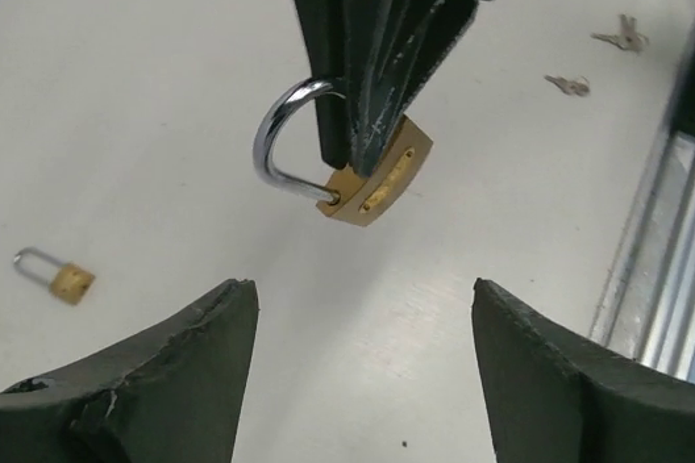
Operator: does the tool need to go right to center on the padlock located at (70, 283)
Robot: No.
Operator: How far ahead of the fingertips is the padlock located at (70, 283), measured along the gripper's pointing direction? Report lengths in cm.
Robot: The padlock located at (70, 283) lies ahead of the gripper tips, along the gripper axis, by 16.6 centimetres.
